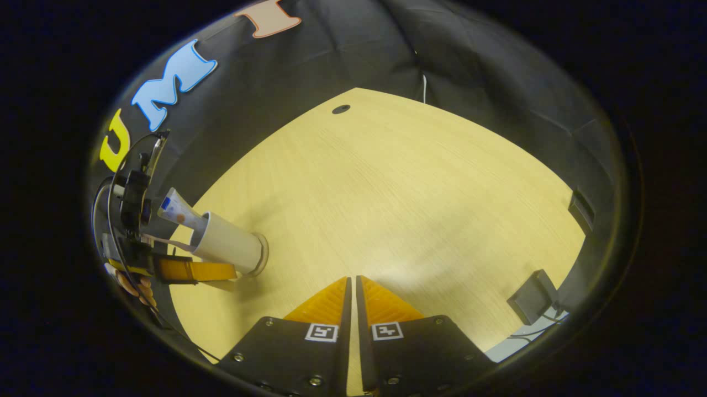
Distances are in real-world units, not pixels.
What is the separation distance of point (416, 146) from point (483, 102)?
0.394 meters

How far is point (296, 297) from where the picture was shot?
215 mm

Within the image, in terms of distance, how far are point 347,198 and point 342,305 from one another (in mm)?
205

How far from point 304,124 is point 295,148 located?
0.125 metres

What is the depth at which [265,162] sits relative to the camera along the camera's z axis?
440mm

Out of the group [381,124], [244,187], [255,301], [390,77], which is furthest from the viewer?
[390,77]

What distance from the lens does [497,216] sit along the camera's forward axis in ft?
0.599

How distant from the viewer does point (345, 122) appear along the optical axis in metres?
0.411

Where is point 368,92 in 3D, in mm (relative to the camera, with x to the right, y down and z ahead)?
(47, -426, 492)

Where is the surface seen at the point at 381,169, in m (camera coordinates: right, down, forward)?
(0.047, -0.065, 0.292)

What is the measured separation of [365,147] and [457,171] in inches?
7.18

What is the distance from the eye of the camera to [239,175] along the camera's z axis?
466 mm

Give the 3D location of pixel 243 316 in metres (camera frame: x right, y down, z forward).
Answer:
(-0.207, 0.240, 0.215)

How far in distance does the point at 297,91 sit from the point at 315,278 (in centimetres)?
59.8

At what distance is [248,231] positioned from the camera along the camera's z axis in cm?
32.4

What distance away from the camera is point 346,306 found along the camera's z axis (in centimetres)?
9.5

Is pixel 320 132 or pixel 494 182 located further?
pixel 320 132

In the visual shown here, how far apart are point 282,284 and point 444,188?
0.975ft

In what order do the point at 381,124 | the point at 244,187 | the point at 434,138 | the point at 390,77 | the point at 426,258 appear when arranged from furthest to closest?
the point at 390,77
the point at 244,187
the point at 381,124
the point at 434,138
the point at 426,258

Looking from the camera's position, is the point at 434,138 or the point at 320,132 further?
the point at 320,132

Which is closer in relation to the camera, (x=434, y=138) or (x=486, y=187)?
(x=486, y=187)

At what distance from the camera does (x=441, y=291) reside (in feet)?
0.540

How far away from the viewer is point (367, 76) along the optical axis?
19.24 inches
